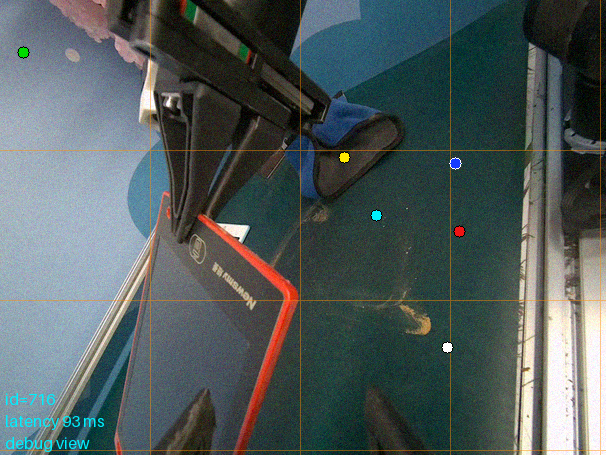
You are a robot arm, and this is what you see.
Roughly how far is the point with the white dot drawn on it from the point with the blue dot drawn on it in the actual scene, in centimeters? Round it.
The point with the white dot drawn on it and the point with the blue dot drawn on it sit about 20 cm from each other.

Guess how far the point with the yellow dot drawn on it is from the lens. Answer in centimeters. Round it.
The estimated depth of the point with the yellow dot drawn on it from the camera is 41 cm.

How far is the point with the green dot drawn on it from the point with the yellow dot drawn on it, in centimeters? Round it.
Going straight from the point with the green dot drawn on it to the point with the yellow dot drawn on it covers 63 cm.

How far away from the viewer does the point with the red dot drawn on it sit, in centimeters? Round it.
The camera is separated from the point with the red dot drawn on it by 27 cm.

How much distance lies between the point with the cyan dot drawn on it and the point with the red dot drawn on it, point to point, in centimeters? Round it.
The point with the cyan dot drawn on it and the point with the red dot drawn on it sit about 10 cm from each other.

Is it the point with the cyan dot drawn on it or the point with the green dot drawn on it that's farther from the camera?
Depth comparison of the point with the cyan dot drawn on it and the point with the green dot drawn on it: the farther is the point with the green dot drawn on it.

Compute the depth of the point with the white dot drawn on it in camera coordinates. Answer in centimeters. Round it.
The point with the white dot drawn on it sits 22 cm from the camera.

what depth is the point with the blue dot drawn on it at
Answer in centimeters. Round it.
Relative to the camera, the point with the blue dot drawn on it sits at a depth of 31 cm.

